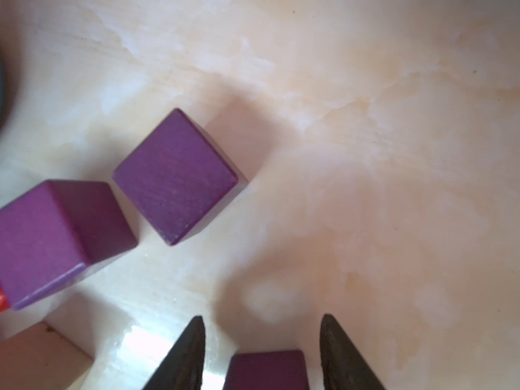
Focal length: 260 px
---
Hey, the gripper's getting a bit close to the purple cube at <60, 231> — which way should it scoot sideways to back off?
right
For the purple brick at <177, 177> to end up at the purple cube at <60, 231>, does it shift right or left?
left
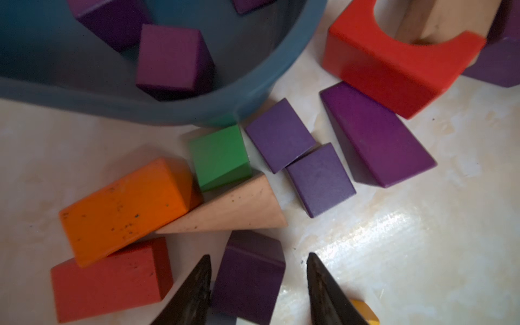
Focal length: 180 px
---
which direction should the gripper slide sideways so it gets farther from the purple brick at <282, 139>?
left
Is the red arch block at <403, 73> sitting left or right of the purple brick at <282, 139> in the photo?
right
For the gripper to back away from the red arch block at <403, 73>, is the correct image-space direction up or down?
down
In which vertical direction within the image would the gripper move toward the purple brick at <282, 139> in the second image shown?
up
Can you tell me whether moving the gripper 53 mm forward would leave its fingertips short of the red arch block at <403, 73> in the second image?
No
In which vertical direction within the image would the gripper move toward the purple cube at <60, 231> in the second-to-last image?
up
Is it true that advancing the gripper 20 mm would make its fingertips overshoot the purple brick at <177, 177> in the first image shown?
Yes
